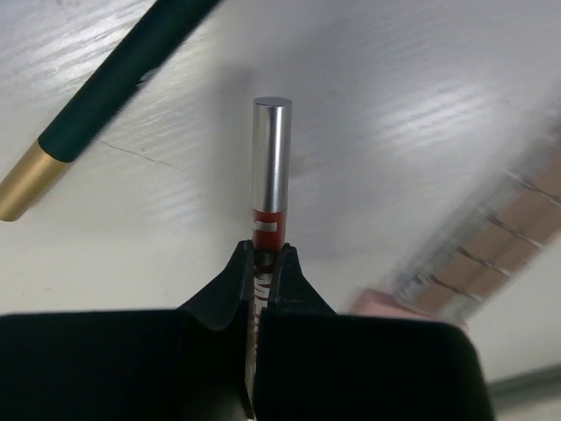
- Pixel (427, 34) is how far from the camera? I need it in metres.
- Roughly 0.124 m.
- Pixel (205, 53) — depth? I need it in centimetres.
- Roughly 12.0 cm.
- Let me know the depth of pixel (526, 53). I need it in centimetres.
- Roughly 13.1 cm.
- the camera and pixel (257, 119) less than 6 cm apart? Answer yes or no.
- No.
